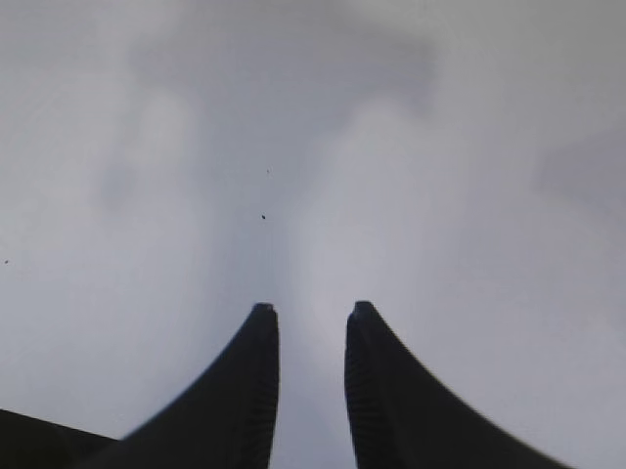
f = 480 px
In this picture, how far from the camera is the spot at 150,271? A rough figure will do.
About 28 centimetres from the camera.

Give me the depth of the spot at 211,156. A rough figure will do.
Estimated at 27 centimetres.

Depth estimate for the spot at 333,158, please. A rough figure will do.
Roughly 27 centimetres from the viewpoint.

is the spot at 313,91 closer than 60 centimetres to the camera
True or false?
True

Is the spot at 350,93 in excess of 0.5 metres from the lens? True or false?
False

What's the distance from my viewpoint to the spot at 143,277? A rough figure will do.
Somewhere near 29 centimetres.

